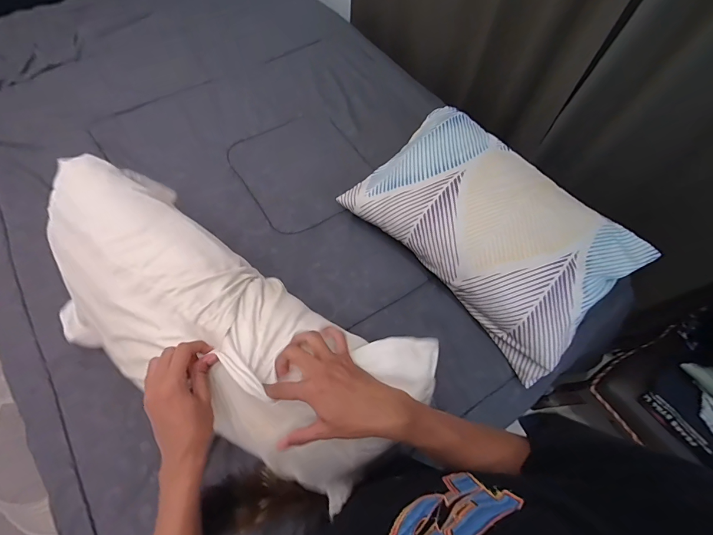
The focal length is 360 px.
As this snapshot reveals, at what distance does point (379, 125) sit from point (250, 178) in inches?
16.61

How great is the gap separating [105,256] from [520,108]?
108.5 centimetres

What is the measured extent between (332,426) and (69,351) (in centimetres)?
71.5

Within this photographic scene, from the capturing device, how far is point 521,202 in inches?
30.47

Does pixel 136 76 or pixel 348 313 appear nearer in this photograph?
pixel 348 313

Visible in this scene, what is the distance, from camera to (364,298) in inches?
33.48

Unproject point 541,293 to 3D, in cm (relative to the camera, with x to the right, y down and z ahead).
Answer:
(37.4, 5.3, 72.6)

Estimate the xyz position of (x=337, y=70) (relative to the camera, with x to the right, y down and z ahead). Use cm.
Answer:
(-6.1, -63.1, 115.0)

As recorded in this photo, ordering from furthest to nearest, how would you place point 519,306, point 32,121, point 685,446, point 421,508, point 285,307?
point 32,121
point 685,446
point 519,306
point 285,307
point 421,508

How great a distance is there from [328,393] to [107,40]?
1.402 metres

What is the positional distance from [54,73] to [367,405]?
4.612ft

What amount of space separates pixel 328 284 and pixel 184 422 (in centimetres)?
52.3

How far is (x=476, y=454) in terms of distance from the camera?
14.67 inches

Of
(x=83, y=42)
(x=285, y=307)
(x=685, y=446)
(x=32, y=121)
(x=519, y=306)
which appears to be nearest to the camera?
(x=285, y=307)

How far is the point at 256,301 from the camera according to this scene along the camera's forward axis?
0.475 metres

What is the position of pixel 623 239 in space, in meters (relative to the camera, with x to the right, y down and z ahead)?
(0.588, -0.062, 0.791)

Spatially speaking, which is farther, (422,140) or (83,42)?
(83,42)

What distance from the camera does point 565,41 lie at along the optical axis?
84.5cm

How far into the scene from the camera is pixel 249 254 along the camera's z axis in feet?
2.986

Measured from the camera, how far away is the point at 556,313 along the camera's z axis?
0.724 metres

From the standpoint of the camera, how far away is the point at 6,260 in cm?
86.3

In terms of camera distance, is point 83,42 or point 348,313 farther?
point 83,42

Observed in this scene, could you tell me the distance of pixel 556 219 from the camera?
0.773 meters
